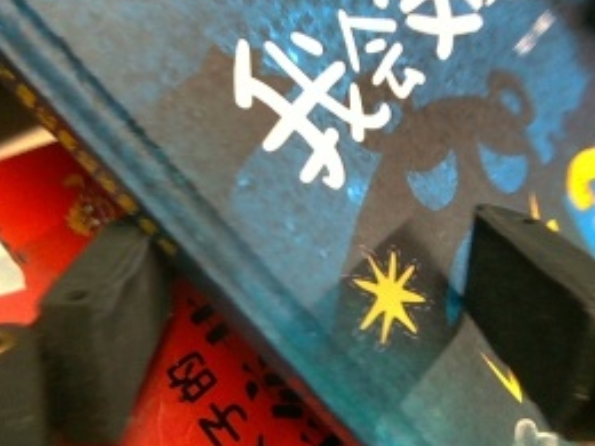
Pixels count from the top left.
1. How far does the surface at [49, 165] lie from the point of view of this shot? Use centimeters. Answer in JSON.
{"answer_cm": 11.3}
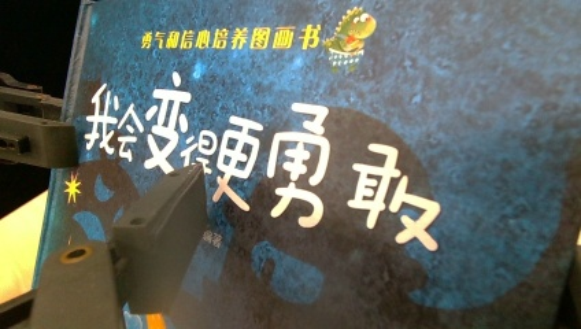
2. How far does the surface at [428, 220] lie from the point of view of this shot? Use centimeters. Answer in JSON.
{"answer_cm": 9.2}
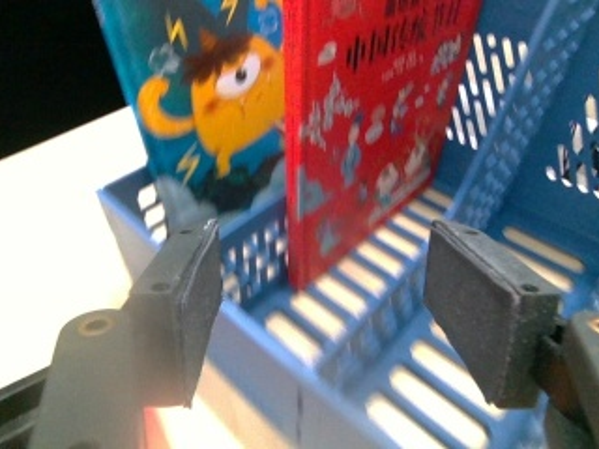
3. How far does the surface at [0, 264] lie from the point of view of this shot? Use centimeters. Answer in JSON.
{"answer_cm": 30.9}
